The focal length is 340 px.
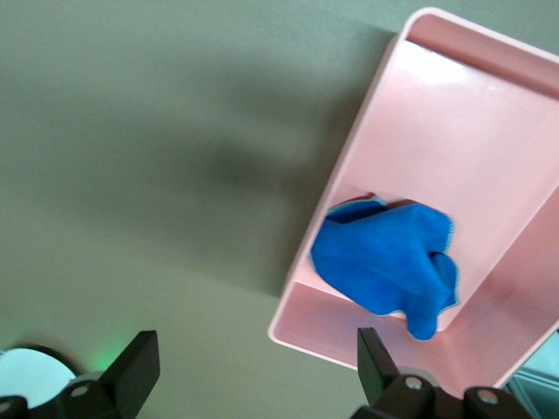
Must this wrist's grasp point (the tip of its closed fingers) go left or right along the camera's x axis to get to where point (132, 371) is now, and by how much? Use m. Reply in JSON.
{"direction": "left", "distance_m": 0.044}

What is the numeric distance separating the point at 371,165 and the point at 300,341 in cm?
20.5

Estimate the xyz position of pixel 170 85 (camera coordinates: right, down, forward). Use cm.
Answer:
(-11.7, -13.2, 35.4)

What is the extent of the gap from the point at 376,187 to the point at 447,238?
99mm

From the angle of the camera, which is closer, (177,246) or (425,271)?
(425,271)

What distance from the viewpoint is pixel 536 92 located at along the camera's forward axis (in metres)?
0.313

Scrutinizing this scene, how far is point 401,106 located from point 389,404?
30.2cm

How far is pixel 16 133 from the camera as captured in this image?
1.312 ft

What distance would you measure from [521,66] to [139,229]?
433mm

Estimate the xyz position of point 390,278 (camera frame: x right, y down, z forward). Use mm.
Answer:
(118, 72, 364)

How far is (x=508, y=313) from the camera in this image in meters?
0.364

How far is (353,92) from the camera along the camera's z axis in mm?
335

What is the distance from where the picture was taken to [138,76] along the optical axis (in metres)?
0.354

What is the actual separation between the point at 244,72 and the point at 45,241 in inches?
14.28

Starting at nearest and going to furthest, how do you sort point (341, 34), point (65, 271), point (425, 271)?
point (341, 34), point (425, 271), point (65, 271)

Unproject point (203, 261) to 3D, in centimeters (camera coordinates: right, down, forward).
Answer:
(-10.4, 6.7, 44.6)

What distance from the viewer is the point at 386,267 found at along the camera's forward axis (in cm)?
35.2

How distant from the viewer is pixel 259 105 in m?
0.352

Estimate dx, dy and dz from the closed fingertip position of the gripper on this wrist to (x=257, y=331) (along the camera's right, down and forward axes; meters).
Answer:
(-0.024, 0.114, 0.322)

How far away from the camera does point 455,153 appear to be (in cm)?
34.8

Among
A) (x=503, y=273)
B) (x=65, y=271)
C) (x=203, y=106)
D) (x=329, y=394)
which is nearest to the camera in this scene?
(x=203, y=106)

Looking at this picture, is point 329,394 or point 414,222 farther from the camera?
point 329,394

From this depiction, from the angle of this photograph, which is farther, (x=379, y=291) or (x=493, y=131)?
(x=379, y=291)

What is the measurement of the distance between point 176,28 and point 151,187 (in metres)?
0.179

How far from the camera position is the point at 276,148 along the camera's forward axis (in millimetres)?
369

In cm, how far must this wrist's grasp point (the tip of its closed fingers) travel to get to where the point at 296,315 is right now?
23.7

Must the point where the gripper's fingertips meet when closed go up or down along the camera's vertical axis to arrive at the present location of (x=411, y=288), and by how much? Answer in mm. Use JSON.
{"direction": "down", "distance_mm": 22}
